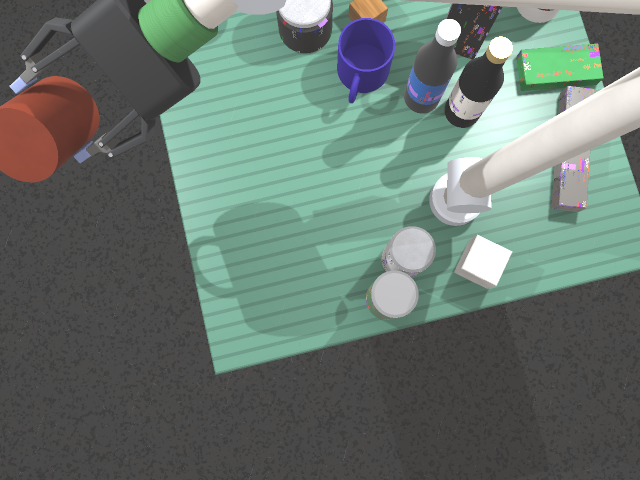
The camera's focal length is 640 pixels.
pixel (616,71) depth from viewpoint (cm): 176.5
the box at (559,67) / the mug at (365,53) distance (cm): 31.5
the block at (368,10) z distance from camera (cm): 103.3
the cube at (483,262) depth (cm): 95.7
